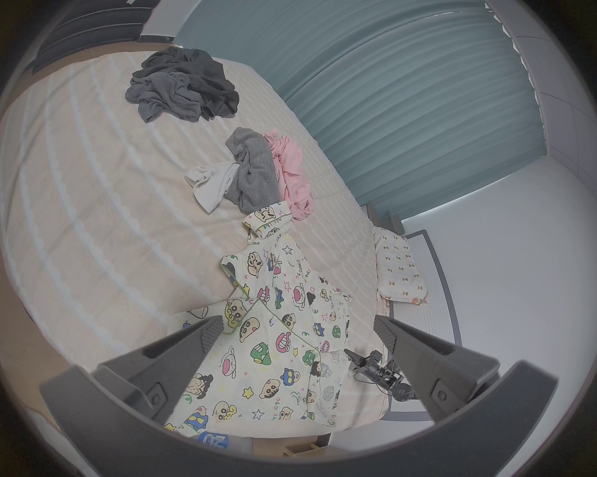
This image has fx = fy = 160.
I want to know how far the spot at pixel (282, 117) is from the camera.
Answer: Around 79.4 cm
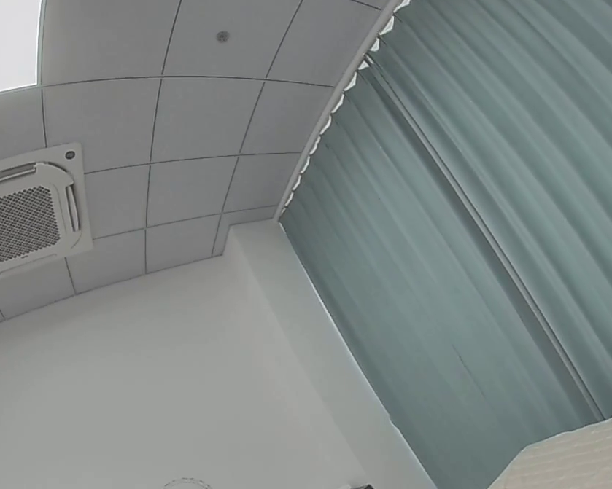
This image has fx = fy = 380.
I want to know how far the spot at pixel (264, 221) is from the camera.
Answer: Around 365.9 cm
